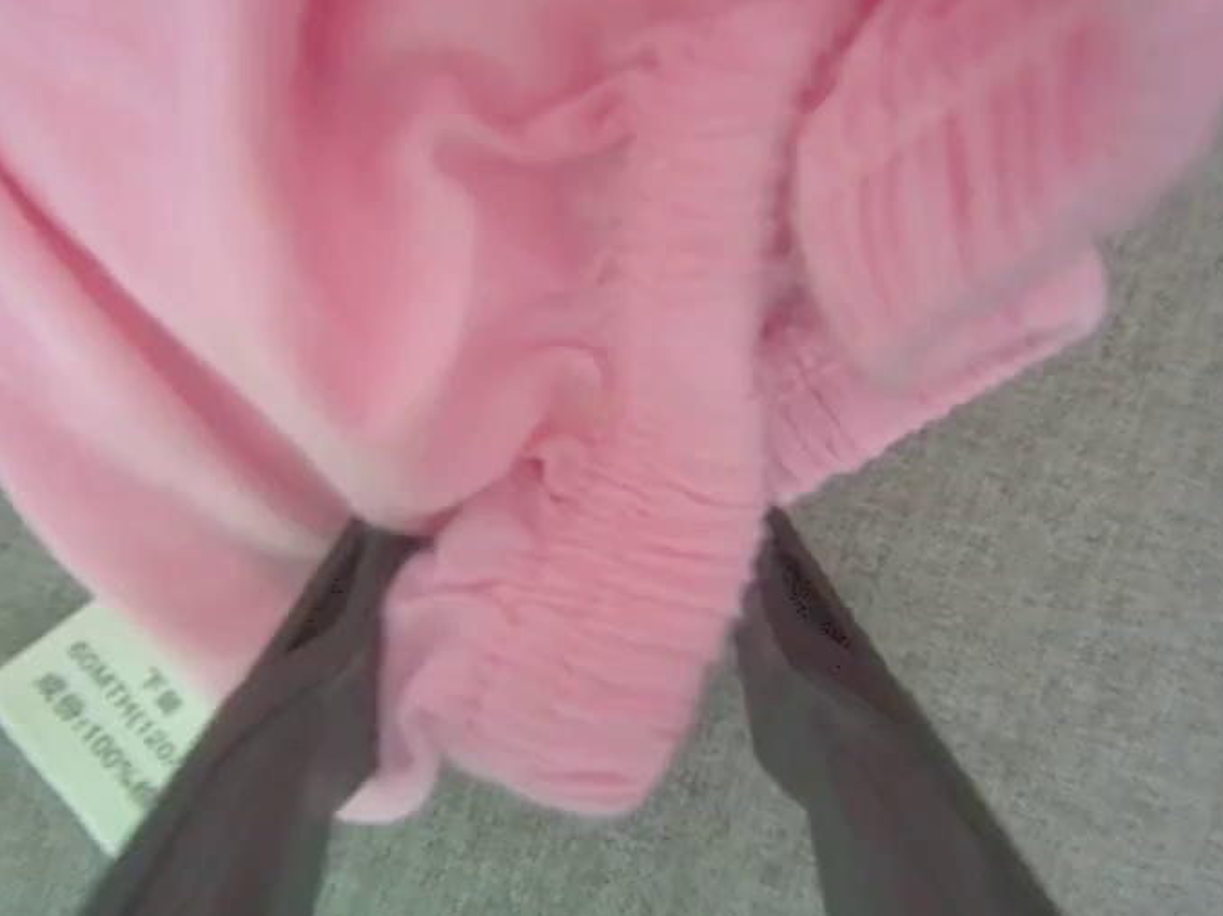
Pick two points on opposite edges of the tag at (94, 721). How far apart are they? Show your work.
Physical span ≈ 1.9 cm
Edge pixels: (41, 774), (160, 658)
Apparent span = √((160 - 41)² + (774 - 658)²) = 166 px
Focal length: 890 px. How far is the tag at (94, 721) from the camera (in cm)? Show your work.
Depth = focal length · physical span / apparent span = 890 · 1.9 / 166 = 10.2 cm
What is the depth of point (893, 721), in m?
0.070
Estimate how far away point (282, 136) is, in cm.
8.9
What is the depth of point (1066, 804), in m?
0.103
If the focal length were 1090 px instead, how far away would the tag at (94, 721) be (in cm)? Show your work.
Depth = focal length · physical span / apparent span = 1090 · 1.9 / 166 = 12.5 cm
